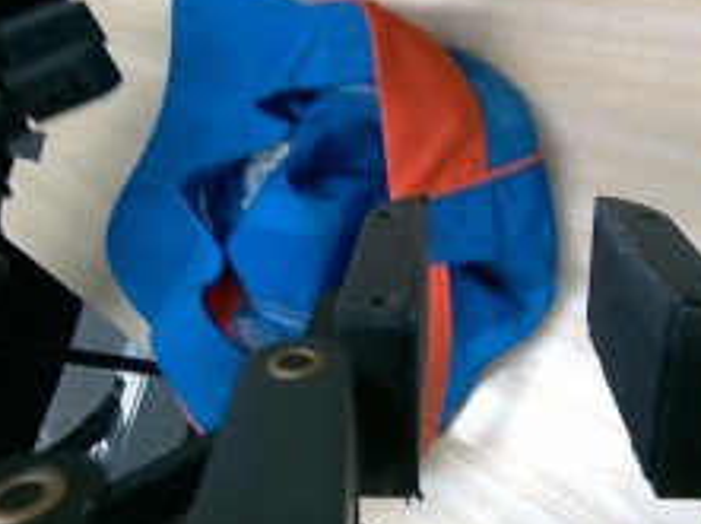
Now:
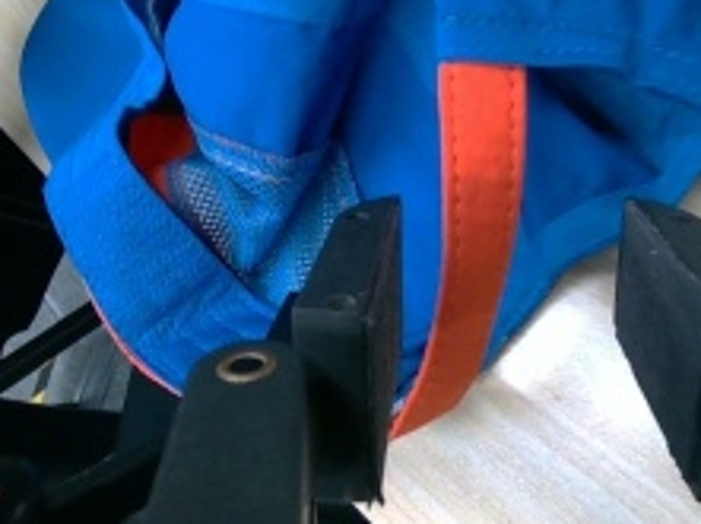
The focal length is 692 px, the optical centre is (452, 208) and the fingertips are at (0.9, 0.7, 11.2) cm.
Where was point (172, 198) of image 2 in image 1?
[237, 340]
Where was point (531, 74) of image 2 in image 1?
[450, 266]
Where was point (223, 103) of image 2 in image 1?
[272, 282]
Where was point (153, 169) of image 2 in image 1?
[223, 323]
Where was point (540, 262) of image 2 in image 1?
[467, 363]
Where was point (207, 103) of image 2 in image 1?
[261, 282]
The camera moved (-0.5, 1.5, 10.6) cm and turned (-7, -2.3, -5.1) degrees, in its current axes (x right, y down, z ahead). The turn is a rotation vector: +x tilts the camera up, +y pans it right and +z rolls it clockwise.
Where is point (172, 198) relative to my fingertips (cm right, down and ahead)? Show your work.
Same point in image 1: (237, 340)
Lens distortion: small
Corrected for the turn = (237, 340) rotated by (7, 2.3, 5.1) degrees = (263, 235)
Shift in x = 263 − 172 = 91 px
Pixels from centre = 263 − 452 = -189 px
Depth = (focal length × move right − pixels from centre × move ahead) / shift = (692 × (-0.5) − (-189) × 10.6) / 91 = (-346 − (-2003.4)) / 91 = 1657.4 / 91 = 18.2 cm
Right of the camera = (x − centre x) × depth / focal length = (172 − 452) × 18.2 / 692 = -7.4 cm
Down from the camera = (y − centre y) × depth / focal length = (198 − 208) × 18.2 / 692 = -0.3 cm
From the fingertips = (right, down, depth) − fingertips = (-7.4, -0.3, 18.2) − (0.9, 0.7, 11.2) = (-8.3, -1.0, 7.0) cm
Between the fingers? no
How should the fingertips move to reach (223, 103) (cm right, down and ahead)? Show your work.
Same point in image 1: (272, 282)
Lens distortion: small
Corrected for the turn = (272, 282) rotated by (7, 2.3, 5.1) degrees = (300, 182)
Shift in y = 182 − 103 = 79 px
Pixels from centre = 182 − 208 = -26 px
Depth = (focal length × move down − pixels from centre × move ahead) / shift = (692 × 1.5 − (-26) × 10.6) / 79 = (1038 − (-275.6)) / 79 = 1313.6 / 79 = 16.6 cm
Right of the camera = (x − centre x) × depth / focal length = (223 − 452) × 16.6 / 692 = -5.5 cm
Down from the camera = (y − centre y) × depth / focal length = (103 − 208) × 16.6 / 692 = -2.5 cm
From the fingertips = (right, down, depth) − fingertips = (-5.5, -2.5, 16.6) − (0.9, 0.7, 11.2) = (-6.4, -3.2, 5.4) cm
Between the fingers? no
